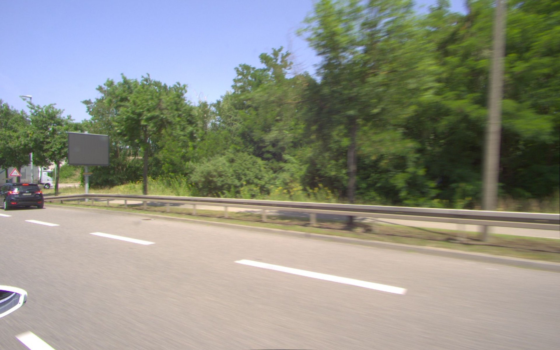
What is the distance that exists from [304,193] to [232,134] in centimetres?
1148

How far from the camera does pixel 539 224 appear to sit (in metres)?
5.57

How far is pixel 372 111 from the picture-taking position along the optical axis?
783 cm

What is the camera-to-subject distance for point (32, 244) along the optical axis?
7.13 metres

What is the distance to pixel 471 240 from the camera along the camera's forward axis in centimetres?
669

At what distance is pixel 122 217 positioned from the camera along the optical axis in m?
12.7

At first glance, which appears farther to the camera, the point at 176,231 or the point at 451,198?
the point at 451,198

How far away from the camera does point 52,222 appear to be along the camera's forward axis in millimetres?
11218

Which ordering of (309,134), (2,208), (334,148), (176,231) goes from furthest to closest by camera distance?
(2,208) > (334,148) > (309,134) > (176,231)

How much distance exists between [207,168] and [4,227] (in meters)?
10.6

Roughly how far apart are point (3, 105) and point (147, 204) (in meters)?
24.8

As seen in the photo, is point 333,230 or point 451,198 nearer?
point 333,230

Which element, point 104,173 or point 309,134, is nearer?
point 309,134

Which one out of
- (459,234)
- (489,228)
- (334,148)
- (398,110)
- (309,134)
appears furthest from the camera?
(334,148)

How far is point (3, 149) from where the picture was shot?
27958mm

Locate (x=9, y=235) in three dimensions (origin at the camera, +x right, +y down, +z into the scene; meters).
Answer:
(-7.95, 1.56, 8.41)

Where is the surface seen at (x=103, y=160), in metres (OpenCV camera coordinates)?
(-12.87, -1.40, 20.88)

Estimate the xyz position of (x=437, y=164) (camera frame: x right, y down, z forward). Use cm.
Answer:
(694, -66, 1266)

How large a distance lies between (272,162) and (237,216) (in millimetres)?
9534

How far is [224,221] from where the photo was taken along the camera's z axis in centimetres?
1046

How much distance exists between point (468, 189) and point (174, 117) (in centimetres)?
1371

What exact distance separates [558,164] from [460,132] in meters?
3.62

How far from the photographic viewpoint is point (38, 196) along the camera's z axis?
56.5 feet
